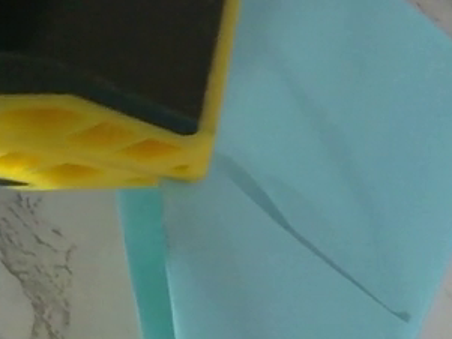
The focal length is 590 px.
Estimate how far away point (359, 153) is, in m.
0.179
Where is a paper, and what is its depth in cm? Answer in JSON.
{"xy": [310, 248], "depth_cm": 16.0}
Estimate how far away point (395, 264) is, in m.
0.163
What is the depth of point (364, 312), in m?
0.154
